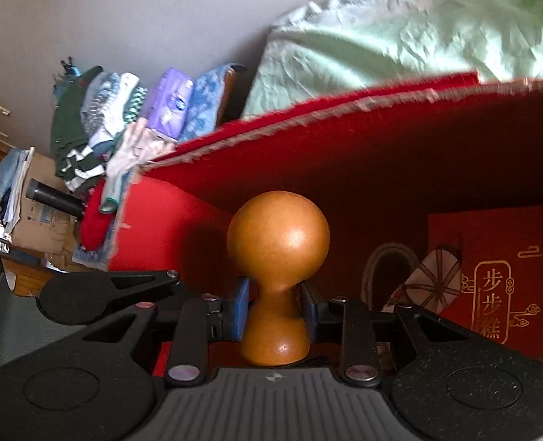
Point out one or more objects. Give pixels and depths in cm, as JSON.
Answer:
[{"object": "open red box", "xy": [397, 126], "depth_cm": 11.8}, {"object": "orange-brown wooden gourd", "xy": [278, 268], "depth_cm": 13.0}, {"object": "red printed packet", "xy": [506, 272], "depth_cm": 12.4}, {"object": "pale green bedding", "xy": [377, 41], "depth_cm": 28.2}, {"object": "patterned pouch", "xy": [433, 276], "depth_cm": 14.5}]

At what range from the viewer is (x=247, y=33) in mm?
503

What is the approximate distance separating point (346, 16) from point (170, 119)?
34.0cm

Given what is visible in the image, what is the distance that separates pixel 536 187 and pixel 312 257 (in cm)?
13.4

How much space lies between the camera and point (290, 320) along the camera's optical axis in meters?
0.126

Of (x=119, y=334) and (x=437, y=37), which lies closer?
(x=119, y=334)

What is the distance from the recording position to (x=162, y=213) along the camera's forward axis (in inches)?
9.78

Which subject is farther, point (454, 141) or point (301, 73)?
point (301, 73)

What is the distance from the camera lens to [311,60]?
0.334 metres

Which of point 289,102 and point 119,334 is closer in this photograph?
point 119,334

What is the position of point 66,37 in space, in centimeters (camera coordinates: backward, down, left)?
(-55.0, -47.6, 54.7)

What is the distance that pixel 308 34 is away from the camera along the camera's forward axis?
1.156 feet

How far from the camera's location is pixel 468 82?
0.088 meters

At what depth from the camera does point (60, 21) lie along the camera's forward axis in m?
0.489

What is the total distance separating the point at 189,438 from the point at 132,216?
0.213m

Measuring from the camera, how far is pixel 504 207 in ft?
0.440

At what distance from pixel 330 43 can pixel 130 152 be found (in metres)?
0.368

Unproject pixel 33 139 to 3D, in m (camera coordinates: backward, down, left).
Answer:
(-1.278, -0.450, 1.366)
